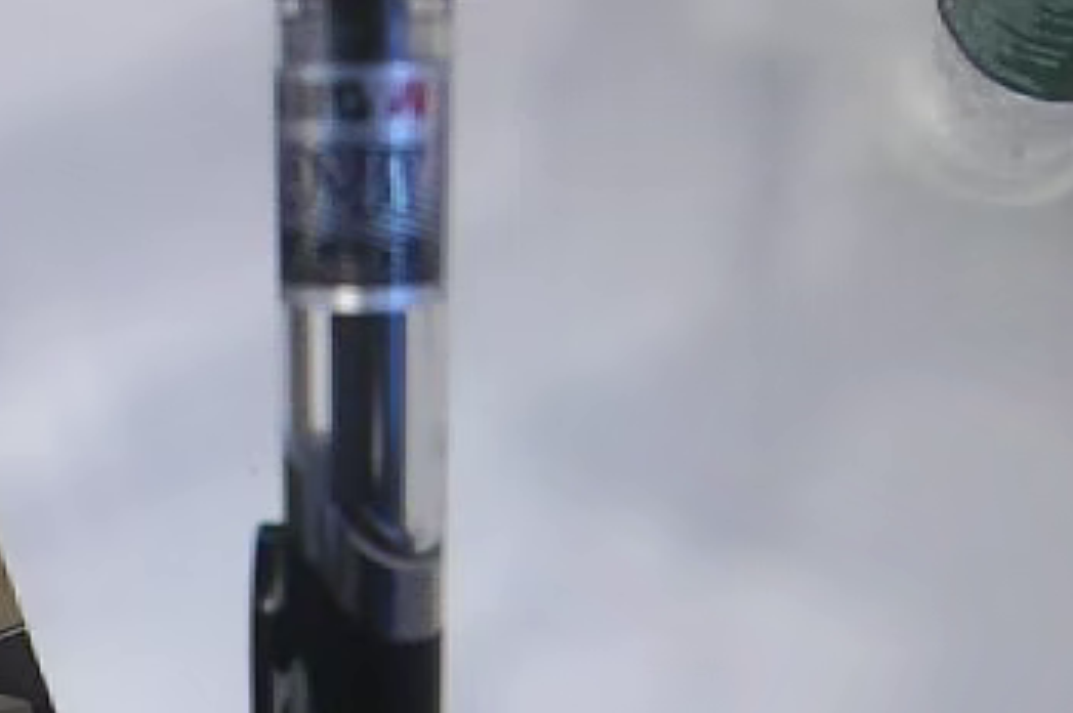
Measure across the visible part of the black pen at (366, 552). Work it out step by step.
Physical size ≈ 1.3 cm
Opposite edges: (255, 550), (443, 555)
Size in the image = √((443 - 255)² + (555 - 550)²) = 188 px
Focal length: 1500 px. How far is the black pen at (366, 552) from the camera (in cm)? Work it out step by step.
Depth = focal length × physical size / size in the image = 1500 × 1.3 / 188 = 10.4 cm
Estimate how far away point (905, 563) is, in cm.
38.0
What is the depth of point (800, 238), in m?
0.404
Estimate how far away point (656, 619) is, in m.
0.387
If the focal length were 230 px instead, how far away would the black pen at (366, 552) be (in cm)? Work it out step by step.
Depth = focal length × physical size / size in the image = 230 × 1.3 / 188 = 1.6 cm
